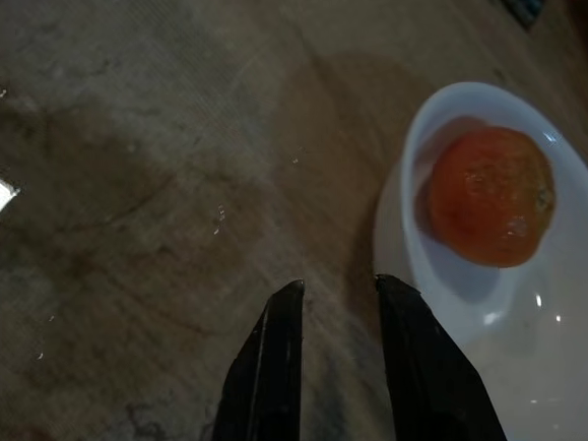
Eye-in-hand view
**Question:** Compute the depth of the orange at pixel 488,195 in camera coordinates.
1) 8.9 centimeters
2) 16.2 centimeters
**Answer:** 2

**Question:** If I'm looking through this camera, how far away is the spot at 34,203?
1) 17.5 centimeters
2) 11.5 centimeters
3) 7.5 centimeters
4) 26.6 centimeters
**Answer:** 2

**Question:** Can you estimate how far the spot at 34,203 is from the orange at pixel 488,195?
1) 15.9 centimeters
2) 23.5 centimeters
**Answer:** 1

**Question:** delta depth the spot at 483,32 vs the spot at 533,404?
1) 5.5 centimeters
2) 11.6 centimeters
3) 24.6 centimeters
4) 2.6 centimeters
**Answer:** 2

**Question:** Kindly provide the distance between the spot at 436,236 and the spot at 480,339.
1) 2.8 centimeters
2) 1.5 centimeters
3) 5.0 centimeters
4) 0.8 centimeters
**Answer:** 3

